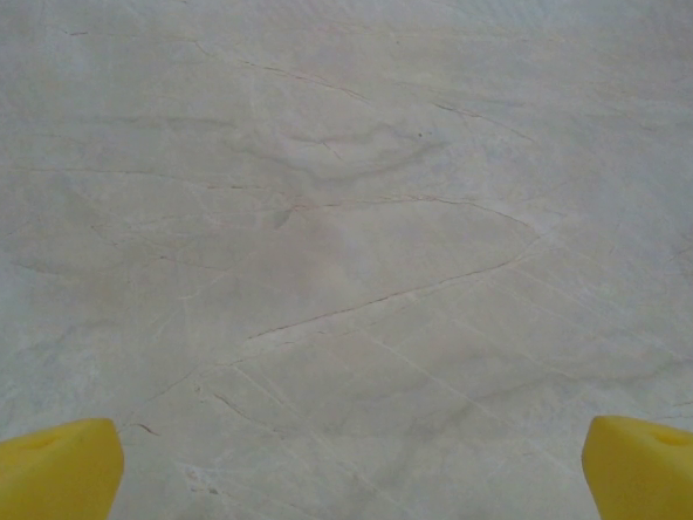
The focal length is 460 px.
Q1. Report the depth value at point <631, 377>.
a: 7.4 cm
b: 29.7 cm
c: 14.9 cm
A1. c

Q2. Which is the more distant of point <6, 70> and point <391, 417>?
a: point <6, 70>
b: point <391, 417>
A2. a

Q3. Give me the range from the camera to point <574, 399>.
a: 8.7 cm
b: 14.4 cm
A3. b

Q4. If you measured straight from point <386, 16> to point <574, 399> with a ruler, what would you get?
a: 11.7 cm
b: 23.7 cm
A4. b

